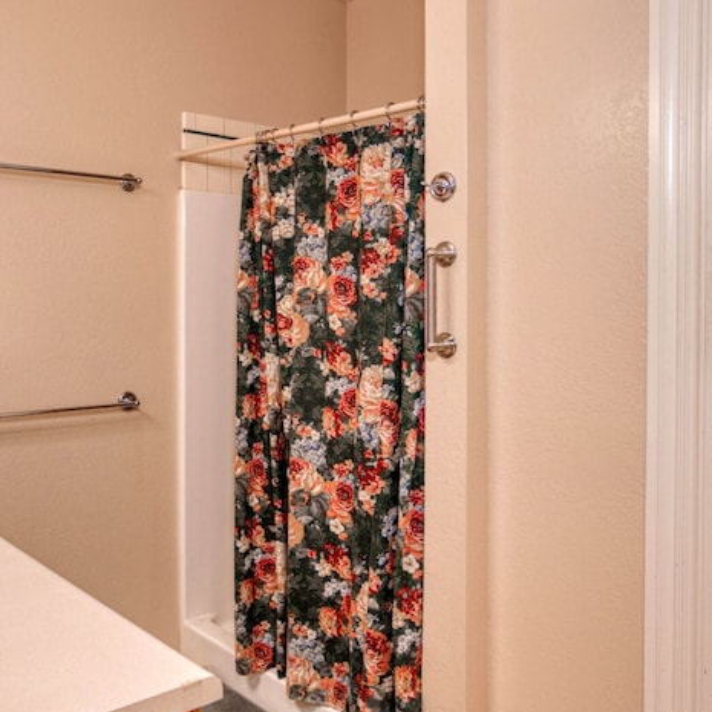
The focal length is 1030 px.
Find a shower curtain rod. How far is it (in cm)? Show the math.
Location: (308, 127)
Edge pixels: (176, 155), (424, 103)
Apparent size = sqrt((424 - 176)^2 + (155 - 103)^2) = 253 px
True size: about 77.5 cm
Depth = focal length * true size / apparent size = 1030 * 77.5 / 253 = 315.5 cm
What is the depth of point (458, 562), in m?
2.749
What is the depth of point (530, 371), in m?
2.687
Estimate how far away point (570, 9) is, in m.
2.592
